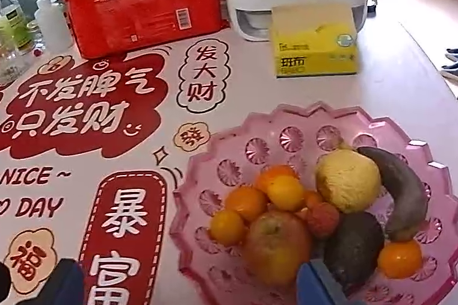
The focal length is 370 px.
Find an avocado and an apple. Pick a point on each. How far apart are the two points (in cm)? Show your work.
Avocado: at (355, 249), depth ~ 29.1 cm
Apple: at (277, 246), depth ~ 29.7 cm
Difference in the image plane ~ 7.1 cm
Depth difference = 29.7 - 29.1 = 0.6 cm
Total distance = sqrt(difference in the image plane**2 + depth difference**2) = sqrt(7.1**2 + 0.6**2) = 7.1 cm
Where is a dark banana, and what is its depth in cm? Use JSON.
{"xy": [400, 195], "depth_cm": 29.7}
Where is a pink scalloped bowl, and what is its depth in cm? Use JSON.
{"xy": [310, 114], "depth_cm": 39.9}
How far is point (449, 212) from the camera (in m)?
0.283
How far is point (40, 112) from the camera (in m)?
0.616
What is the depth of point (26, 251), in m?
0.415
